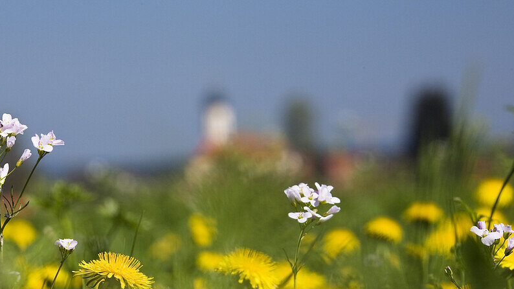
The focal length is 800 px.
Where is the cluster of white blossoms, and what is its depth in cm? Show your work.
Pixel: (312, 203)
Edges: (285, 196), (340, 208)
Size in pixels = sqrt((340 - 285)^2 + (208 - 196)^2) = 56 px
Real size ≈ 2.7 cm
Distance = focal length * real size / size in pixels = 800 * 2.7 / 56 = 38.6 cm
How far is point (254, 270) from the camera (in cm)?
38.7
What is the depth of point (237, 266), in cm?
38.1
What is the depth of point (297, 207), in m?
0.394
